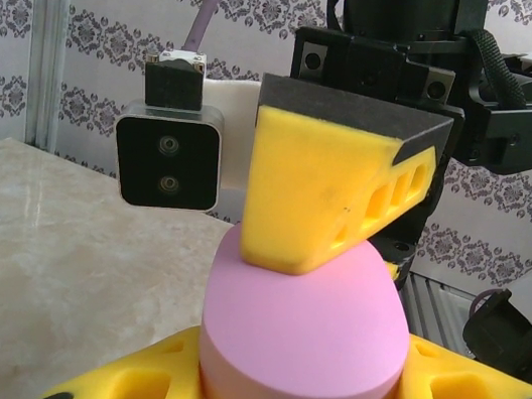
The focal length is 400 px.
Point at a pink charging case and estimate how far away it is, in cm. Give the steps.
Position in the image: (303, 353)
Edges: (200, 331), (405, 357)
Span in the image = √((405 - 200)² + (357 - 331)²) = 207 px
Physical span ≈ 3.6 cm
Depth = focal length × physical span / span in the image = 400 × 3.6 / 207 = 7.0 cm
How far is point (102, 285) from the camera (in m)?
0.443
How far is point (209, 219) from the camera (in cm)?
66.5
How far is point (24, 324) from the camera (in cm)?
36.4
